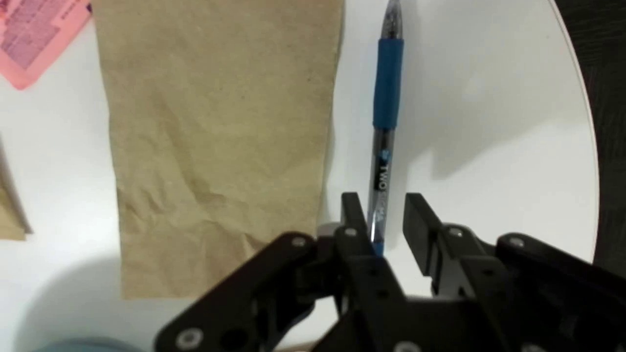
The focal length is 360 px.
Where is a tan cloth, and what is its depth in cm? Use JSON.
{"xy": [220, 122], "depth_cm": 17.2}
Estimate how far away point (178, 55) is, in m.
0.160
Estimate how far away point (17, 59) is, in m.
0.161
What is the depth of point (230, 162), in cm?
18.1
